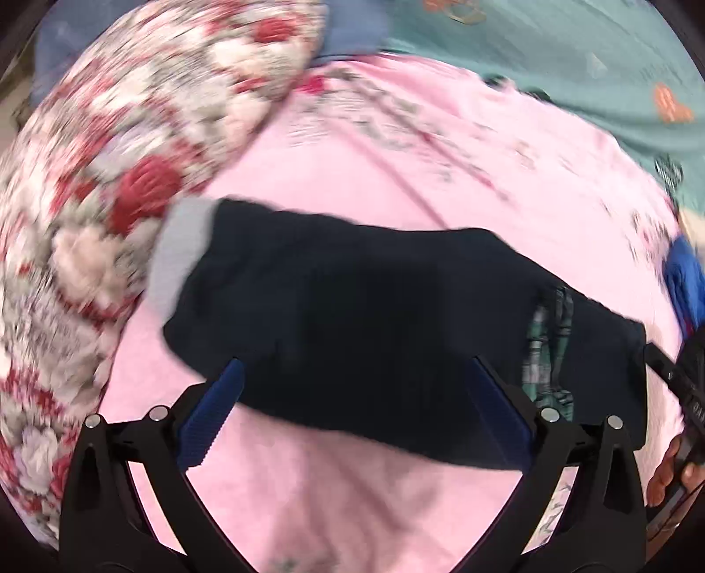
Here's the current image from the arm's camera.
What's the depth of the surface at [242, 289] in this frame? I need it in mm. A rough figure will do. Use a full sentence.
The surface at [242, 289] has a depth from the camera of 178 mm.
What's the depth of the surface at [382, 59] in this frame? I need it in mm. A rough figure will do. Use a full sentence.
The surface at [382, 59] has a depth from the camera of 346 mm.
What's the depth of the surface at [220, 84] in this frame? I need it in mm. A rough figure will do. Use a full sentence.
The surface at [220, 84] has a depth from the camera of 206 mm.
